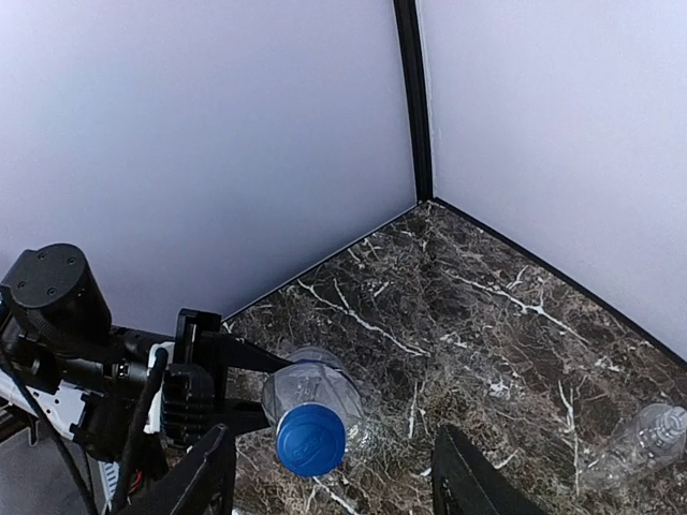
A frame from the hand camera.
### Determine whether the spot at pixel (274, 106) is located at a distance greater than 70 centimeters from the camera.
No.

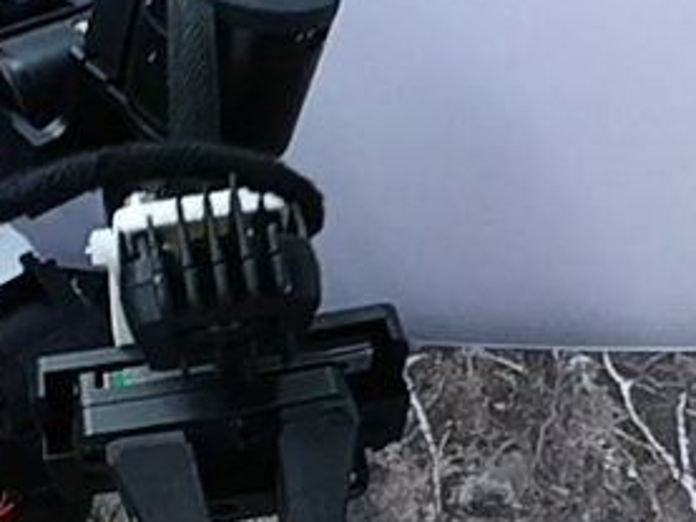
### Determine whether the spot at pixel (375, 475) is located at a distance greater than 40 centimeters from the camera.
Yes.

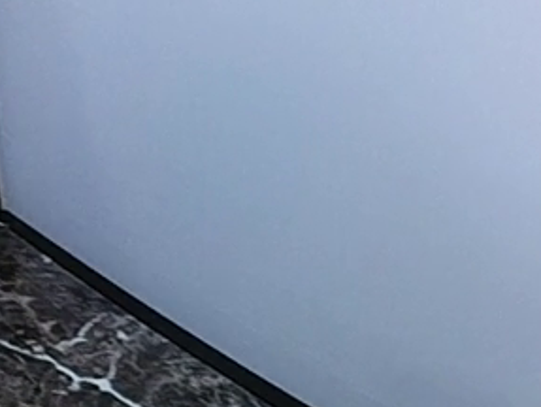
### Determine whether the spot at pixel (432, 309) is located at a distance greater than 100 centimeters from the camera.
No.

